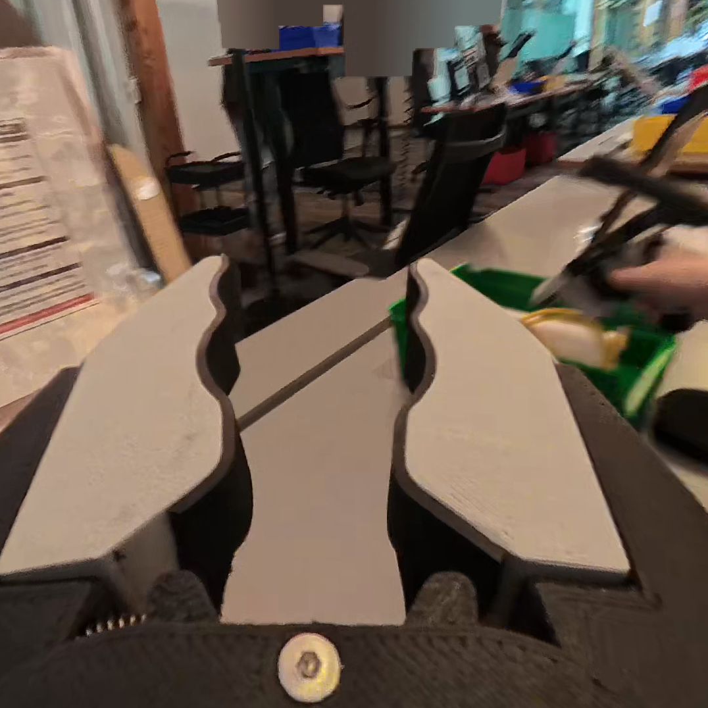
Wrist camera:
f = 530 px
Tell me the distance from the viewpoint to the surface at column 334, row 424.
647mm
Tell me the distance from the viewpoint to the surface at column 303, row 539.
500mm
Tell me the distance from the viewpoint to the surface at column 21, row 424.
78mm
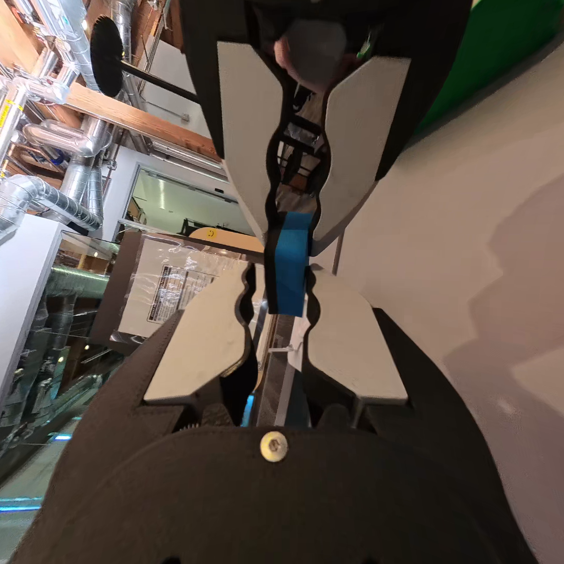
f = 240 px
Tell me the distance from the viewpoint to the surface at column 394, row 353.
76mm
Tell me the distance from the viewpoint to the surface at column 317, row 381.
70mm
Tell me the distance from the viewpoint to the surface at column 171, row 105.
4539mm
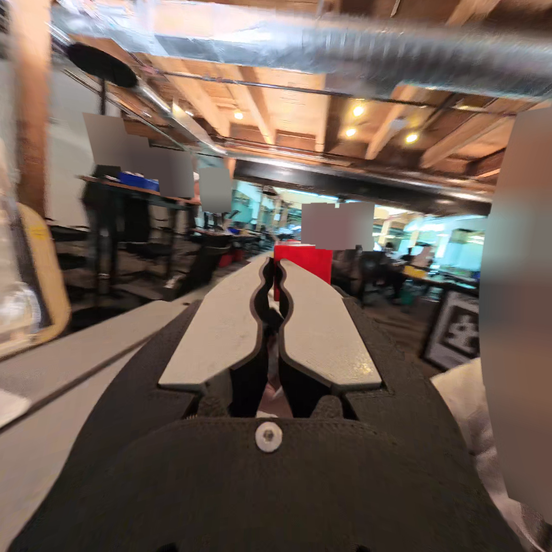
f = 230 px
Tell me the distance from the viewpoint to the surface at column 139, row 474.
44mm
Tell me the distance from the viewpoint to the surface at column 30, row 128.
2103mm
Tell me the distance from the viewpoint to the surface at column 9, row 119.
3184mm
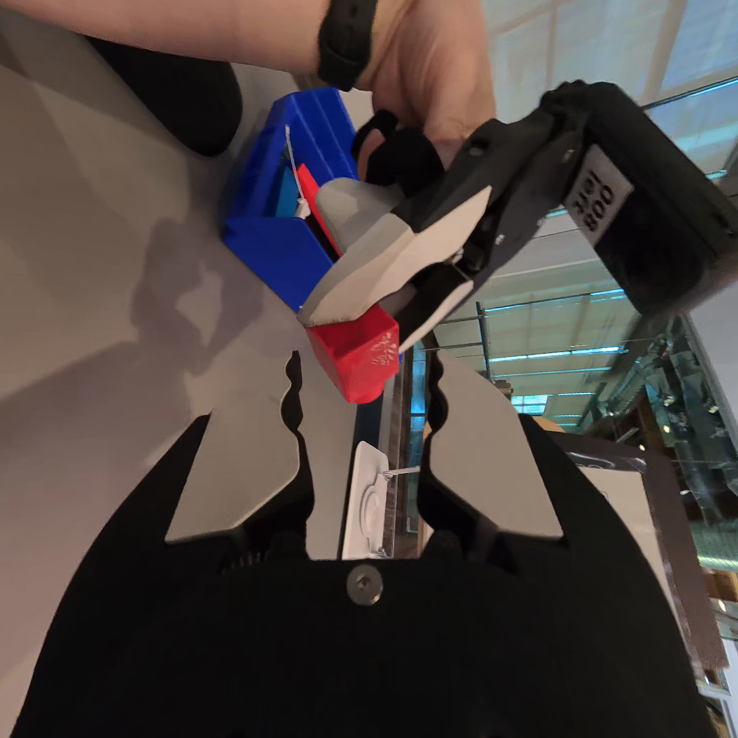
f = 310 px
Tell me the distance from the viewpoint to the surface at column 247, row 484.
71mm
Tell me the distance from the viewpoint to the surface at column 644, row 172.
125mm
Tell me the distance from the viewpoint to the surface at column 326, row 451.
459mm
